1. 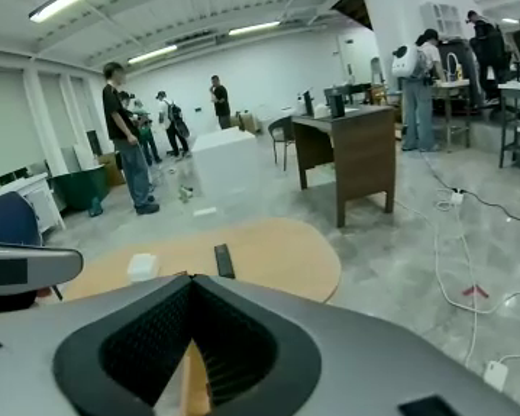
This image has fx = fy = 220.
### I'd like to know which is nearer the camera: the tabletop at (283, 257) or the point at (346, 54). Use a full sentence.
Between the point at (346, 54) and the tabletop at (283, 257), the nearer to the camera turns out to be the tabletop at (283, 257).

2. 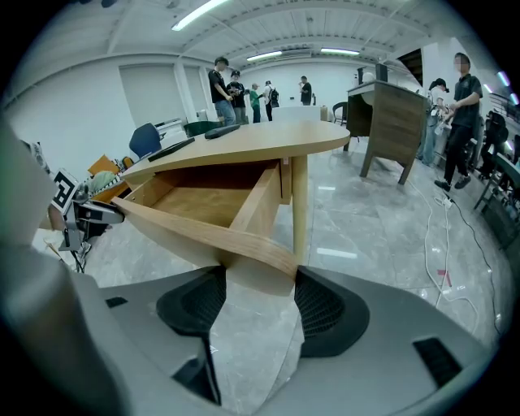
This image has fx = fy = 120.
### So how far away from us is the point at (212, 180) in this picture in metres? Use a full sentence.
The distance from the camera to the point at (212, 180) is 0.28m.

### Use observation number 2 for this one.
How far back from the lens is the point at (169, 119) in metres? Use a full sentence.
The point at (169, 119) is at a depth of 2.34m.

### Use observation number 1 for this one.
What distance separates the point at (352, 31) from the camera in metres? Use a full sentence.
The distance between the lens and the point at (352, 31) is 4.65m.

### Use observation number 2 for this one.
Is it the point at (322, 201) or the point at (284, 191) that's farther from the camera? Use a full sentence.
For the point at (322, 201) versus the point at (284, 191), the deeper object is the point at (322, 201).

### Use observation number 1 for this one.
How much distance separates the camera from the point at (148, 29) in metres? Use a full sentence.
The distance between the lens and the point at (148, 29) is 3.07m.

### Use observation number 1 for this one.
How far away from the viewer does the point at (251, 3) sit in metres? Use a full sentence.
The point at (251, 3) is at a depth of 3.35m.

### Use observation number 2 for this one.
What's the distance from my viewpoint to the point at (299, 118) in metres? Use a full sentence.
The point at (299, 118) is at a depth of 1.57m.

